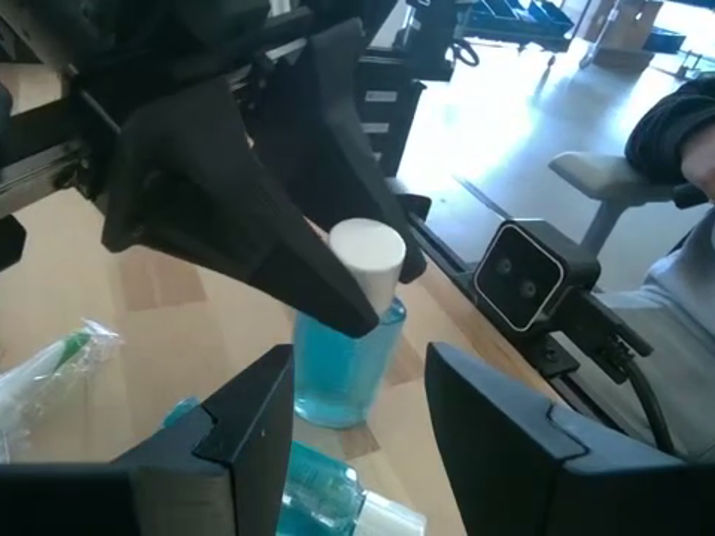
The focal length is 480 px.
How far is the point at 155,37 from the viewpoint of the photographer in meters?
0.118

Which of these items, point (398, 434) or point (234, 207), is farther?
point (398, 434)

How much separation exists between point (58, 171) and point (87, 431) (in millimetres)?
103

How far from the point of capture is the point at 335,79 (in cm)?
14.6

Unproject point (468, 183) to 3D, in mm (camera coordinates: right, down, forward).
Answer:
(493, -379, 2218)

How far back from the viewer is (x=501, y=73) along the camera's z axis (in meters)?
4.098

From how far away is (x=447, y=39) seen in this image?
25.18 inches

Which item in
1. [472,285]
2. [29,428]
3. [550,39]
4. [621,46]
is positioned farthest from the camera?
[621,46]

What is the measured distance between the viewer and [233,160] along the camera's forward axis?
11.6cm

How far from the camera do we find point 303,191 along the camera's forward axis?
162 millimetres

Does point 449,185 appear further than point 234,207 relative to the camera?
Yes

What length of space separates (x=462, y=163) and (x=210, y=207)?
2419 millimetres

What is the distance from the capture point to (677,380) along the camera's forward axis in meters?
0.583

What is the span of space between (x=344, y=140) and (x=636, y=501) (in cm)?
12.1

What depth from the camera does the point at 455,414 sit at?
3.55 inches

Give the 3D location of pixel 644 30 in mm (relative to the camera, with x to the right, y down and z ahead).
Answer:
(2577, -2148, 4541)

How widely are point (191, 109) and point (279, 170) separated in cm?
5.8
